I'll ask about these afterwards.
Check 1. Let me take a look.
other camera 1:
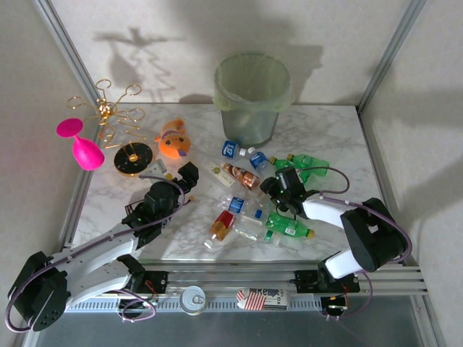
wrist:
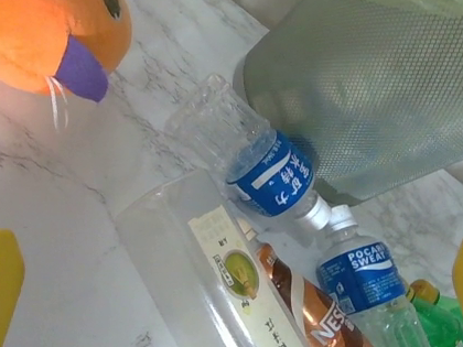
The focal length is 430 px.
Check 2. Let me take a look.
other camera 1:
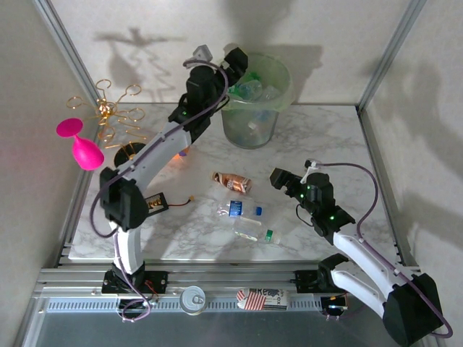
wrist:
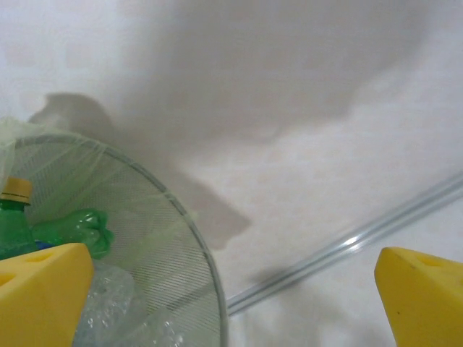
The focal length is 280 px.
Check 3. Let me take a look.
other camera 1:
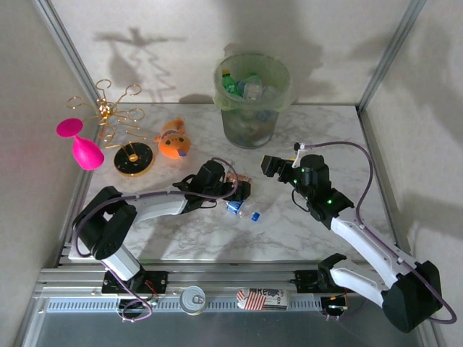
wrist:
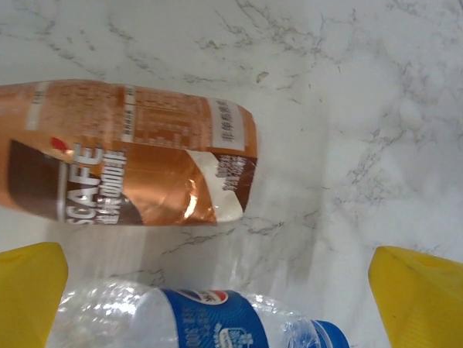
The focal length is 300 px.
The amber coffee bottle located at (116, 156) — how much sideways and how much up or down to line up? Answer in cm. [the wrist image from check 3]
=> 3.5 to the left, then 2.4 up
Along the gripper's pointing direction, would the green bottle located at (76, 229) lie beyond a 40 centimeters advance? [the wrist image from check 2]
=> no
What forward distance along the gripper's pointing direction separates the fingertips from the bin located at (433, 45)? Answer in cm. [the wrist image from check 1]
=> 22.9
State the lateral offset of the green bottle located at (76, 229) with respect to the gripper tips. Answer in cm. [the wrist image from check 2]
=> 17.7 to the left
